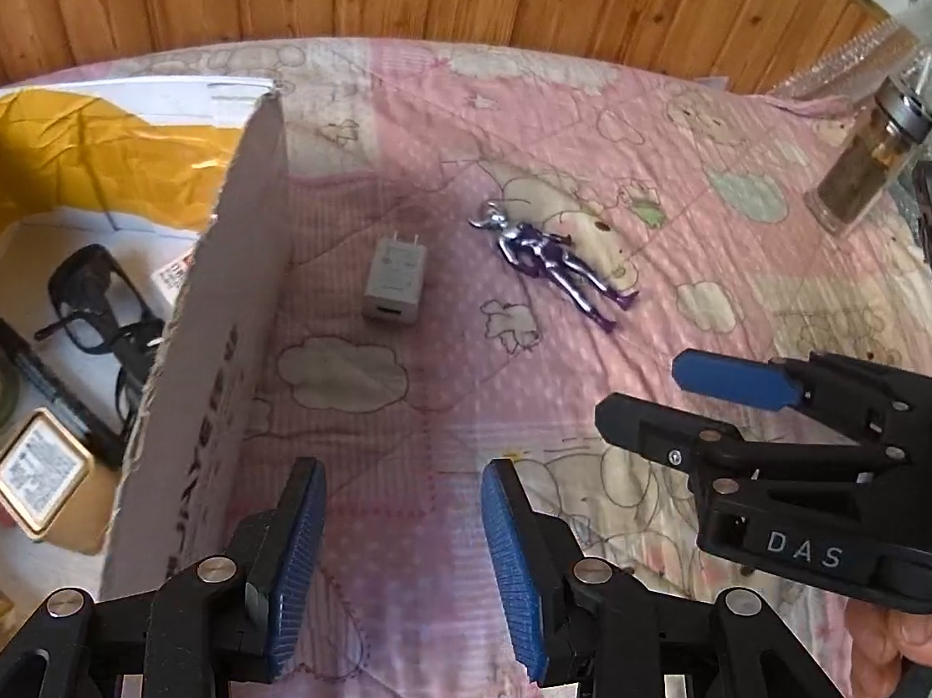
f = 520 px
Should the small tin at (x=39, y=474) go down or up in the frame in order to reach the purple figurine at (x=553, y=266)?

up

Toward the white charger plug at (x=394, y=280): does the small tin at (x=39, y=474) go closer to the camera or farther from the camera?

farther

With the white charger plug at (x=394, y=280) as the fixed target, is the small tin at (x=39, y=474) moved down or up in the image?

up

For reaching the small tin at (x=39, y=474), does the white cardboard box at (x=230, y=304) go up or down in the picture?

down

Is the small tin at (x=39, y=474) on the right-hand or left-hand side of the white cardboard box at (x=230, y=304) in this picture?

left

